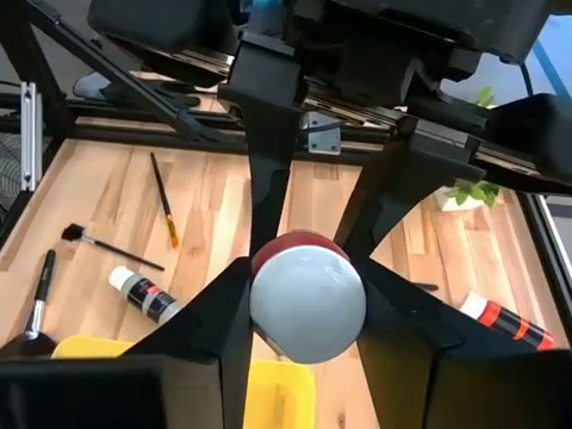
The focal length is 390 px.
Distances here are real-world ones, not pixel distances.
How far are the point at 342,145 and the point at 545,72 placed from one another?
7.988 feet

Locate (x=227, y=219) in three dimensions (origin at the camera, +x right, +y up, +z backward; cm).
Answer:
(-8.4, -0.7, -54.7)

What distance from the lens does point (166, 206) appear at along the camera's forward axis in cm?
54.9

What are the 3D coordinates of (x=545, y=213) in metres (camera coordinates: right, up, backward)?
(0.382, 0.001, -0.581)

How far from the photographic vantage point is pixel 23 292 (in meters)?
0.46

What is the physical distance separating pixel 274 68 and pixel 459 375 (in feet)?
0.34

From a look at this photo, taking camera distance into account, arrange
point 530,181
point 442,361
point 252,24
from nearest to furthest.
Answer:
1. point 442,361
2. point 252,24
3. point 530,181

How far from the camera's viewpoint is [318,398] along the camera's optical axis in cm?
42.2

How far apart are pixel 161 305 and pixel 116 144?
31.4cm

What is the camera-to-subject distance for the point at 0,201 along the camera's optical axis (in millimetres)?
1206

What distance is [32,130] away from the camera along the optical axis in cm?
54.1

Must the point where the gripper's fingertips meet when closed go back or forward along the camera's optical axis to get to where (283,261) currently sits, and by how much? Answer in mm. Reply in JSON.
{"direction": "back", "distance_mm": 20}

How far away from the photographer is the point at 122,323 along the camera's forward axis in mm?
450

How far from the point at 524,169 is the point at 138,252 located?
1.520 ft

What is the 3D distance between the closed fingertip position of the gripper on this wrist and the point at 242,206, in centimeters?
46.0

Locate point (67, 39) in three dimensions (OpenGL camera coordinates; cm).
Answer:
(-27.6, 22.1, -47.4)

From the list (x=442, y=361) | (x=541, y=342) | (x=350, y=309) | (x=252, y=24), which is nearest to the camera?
(x=442, y=361)

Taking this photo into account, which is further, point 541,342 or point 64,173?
point 64,173

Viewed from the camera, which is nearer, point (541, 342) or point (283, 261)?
point (283, 261)

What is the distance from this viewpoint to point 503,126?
5.69 inches

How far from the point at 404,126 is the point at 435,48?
0.095 feet

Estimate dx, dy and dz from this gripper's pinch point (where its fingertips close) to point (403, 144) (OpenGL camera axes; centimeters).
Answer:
(3.5, 4.2, -3.0)

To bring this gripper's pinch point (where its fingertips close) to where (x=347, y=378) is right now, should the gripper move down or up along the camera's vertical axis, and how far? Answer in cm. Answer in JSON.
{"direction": "down", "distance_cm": 16.6}

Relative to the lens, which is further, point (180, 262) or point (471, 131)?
point (180, 262)

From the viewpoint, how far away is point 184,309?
7.3cm

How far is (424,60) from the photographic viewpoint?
0.410 ft

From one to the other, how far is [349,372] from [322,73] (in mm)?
385
